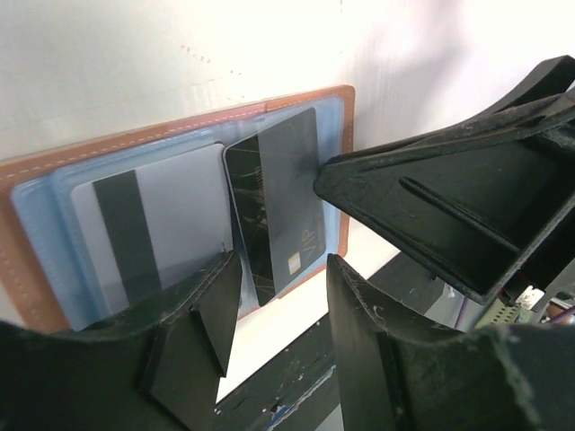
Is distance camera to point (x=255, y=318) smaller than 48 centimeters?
Yes
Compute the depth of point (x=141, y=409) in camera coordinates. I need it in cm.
6 centimeters
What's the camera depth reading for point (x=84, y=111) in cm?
10 centimeters
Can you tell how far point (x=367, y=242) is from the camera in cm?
25 centimeters
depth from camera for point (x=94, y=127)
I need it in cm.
10 centimeters
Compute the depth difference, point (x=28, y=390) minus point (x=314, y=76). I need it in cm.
-12 centimeters
